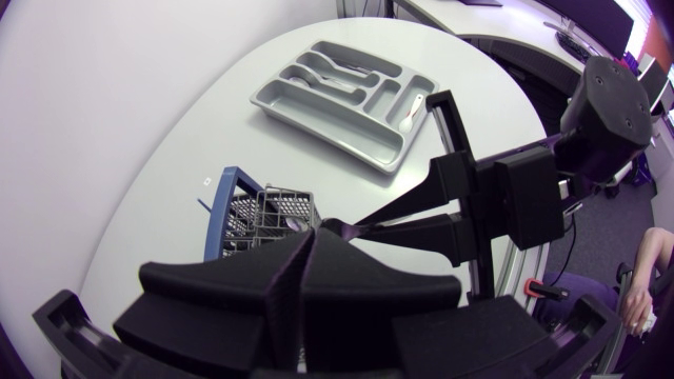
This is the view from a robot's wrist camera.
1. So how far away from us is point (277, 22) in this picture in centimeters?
Approximately 80.8 cm
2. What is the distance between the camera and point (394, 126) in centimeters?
Approximately 48.7 cm
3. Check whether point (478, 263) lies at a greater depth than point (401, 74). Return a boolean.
False
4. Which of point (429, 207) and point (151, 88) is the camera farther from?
Point (151, 88)
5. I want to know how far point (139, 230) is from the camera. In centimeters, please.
Approximately 44.8 cm
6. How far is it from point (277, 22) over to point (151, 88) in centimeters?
Approximately 56.1 cm
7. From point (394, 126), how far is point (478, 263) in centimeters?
Approximately 38.9 cm
